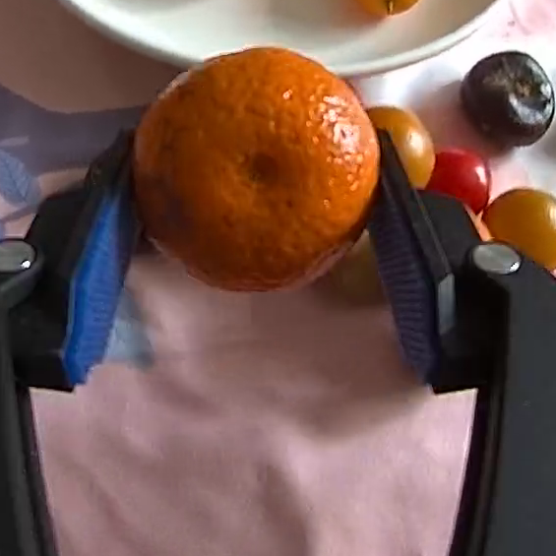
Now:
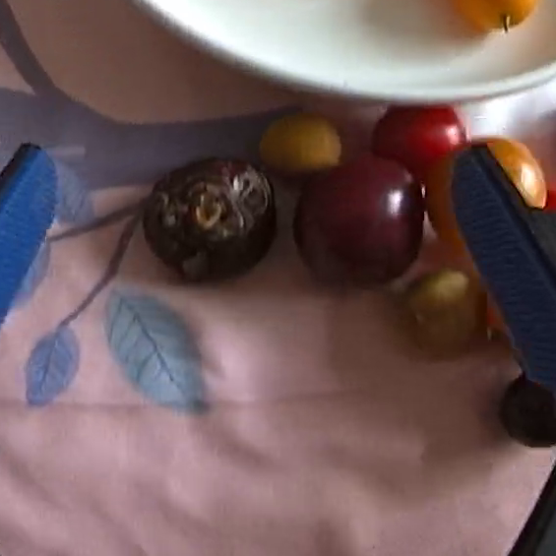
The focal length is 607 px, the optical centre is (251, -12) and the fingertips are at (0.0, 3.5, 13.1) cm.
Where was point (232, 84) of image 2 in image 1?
[153, 72]
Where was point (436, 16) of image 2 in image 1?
[333, 2]
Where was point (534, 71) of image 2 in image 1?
[424, 46]
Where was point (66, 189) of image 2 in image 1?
[14, 175]
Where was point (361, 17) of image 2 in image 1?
[264, 8]
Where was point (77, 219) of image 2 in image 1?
[26, 201]
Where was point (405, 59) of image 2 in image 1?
[304, 42]
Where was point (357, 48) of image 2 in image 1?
[261, 35]
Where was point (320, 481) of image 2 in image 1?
[256, 421]
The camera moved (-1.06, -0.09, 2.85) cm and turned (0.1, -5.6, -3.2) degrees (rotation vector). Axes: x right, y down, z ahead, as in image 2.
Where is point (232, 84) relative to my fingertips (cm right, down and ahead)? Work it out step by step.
Match in image 1: (153, 72)
Lens distortion: too large to triangulate
Depth ≈ 21.9 cm
Right of the camera = (x - centre x) * depth / focal length = (232 - 251) * 21.9 / 607 = -0.7 cm
Down from the camera = (y - centre y) * depth / focal length = (84 - (-12)) * 21.9 / 607 = 3.5 cm
From the fingertips = (right, down, depth) - fingertips = (-0.7, 3.5, 21.9) - (0.0, 3.5, 13.1) = (-0.7, 0.0, 8.8) cm
Would the fingertips close on that exact spot? no
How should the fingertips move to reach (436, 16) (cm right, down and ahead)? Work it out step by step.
Match in image 1: (333, 2)
Lens distortion: too large to triangulate
Depth ≈ 23.2 cm
Right of the camera ≈ 7.3 cm
Down from the camera ≈ 1.1 cm
From the fingertips = (right, down, depth) - fingertips = (7.3, 1.1, 23.2) - (0.0, 3.5, 13.1) = (7.3, -2.4, 10.1) cm
Would the fingertips close on that exact spot? no
